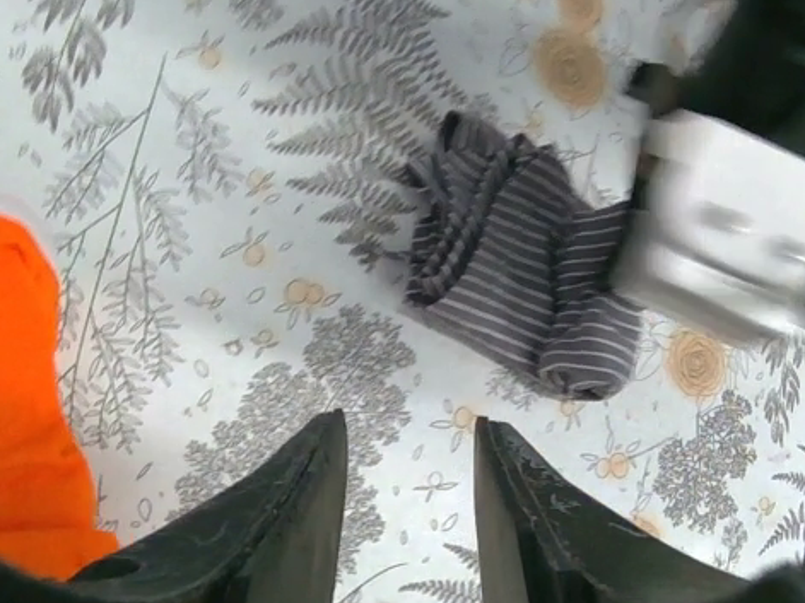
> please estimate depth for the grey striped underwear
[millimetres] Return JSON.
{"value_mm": 347}
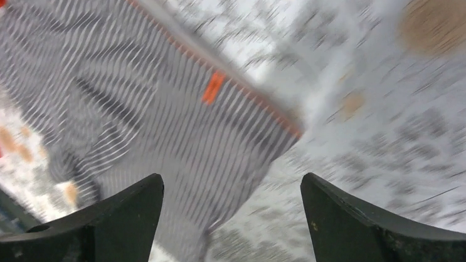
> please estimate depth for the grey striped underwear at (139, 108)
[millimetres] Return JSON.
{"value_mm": 278}
